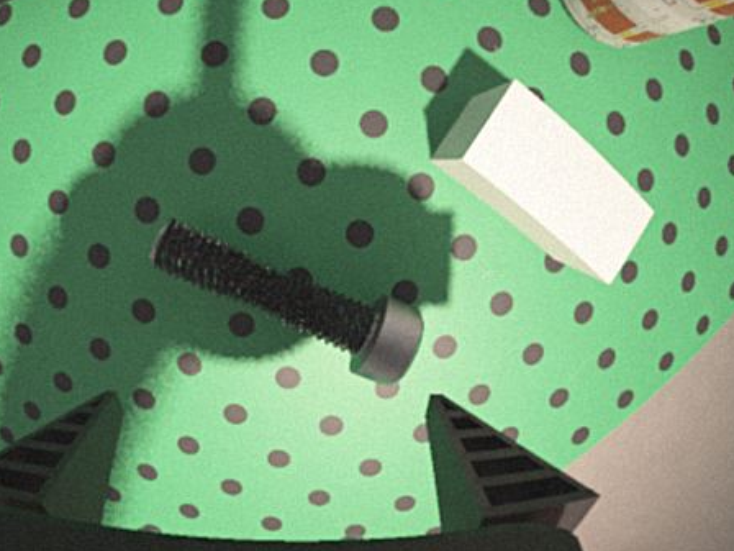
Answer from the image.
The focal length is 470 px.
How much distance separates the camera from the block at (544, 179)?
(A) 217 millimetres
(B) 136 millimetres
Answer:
(B) 136 millimetres
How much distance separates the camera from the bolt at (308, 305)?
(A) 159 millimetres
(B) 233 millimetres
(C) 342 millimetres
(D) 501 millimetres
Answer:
(A) 159 millimetres
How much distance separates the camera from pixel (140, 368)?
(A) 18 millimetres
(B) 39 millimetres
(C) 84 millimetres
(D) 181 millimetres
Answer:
(D) 181 millimetres
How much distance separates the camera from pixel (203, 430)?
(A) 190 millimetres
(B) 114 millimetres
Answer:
(A) 190 millimetres
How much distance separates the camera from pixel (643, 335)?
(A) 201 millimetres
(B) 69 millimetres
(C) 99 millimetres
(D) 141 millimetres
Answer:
(A) 201 millimetres
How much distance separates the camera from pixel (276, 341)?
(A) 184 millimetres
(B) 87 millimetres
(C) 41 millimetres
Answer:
(A) 184 millimetres
